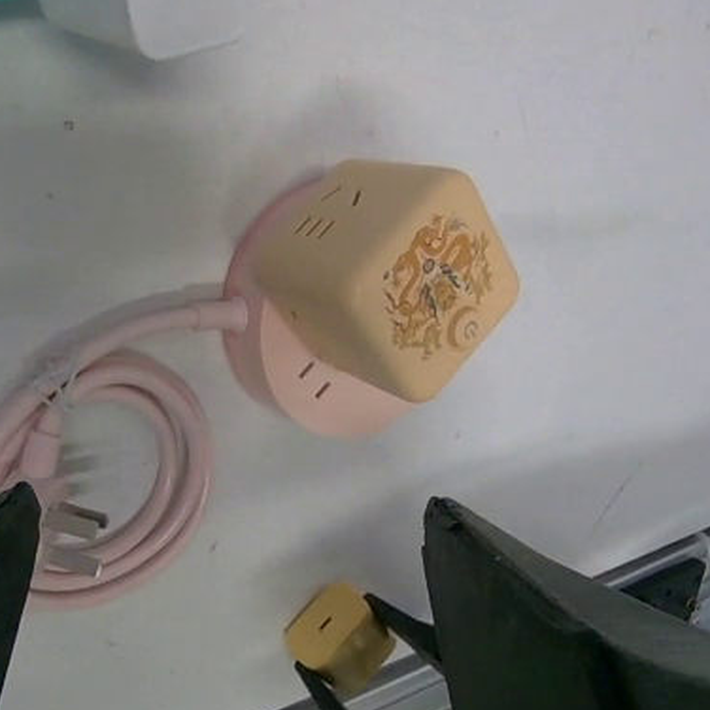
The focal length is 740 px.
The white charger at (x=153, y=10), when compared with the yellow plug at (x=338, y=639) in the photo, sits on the left.
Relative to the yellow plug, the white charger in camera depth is closer.
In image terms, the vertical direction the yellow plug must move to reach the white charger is up.
